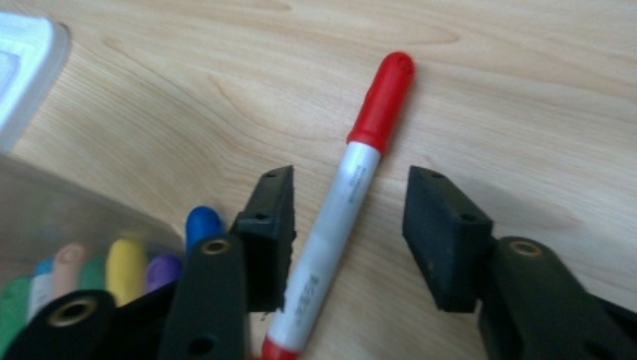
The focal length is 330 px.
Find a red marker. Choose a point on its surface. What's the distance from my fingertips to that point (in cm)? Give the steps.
Where the fingertips would meet: pixel (343, 198), depth: about 11.2 cm
Red marker: pixel (341, 198), depth: about 12.8 cm
Forward = object depth - fingertip depth = 12.8 - 11.2 = 1.6 cm
Right of the fingertips: about 0.1 cm
Down from the fingertips: about 0.1 cm
Total distance = sqrt(forward^2 + right^2 + down^2) = sqrt(1.6^2 + 0.1^2 + 0.1^2) = 1.6 cm
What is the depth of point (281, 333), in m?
0.119
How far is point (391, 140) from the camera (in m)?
0.144
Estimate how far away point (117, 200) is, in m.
0.185
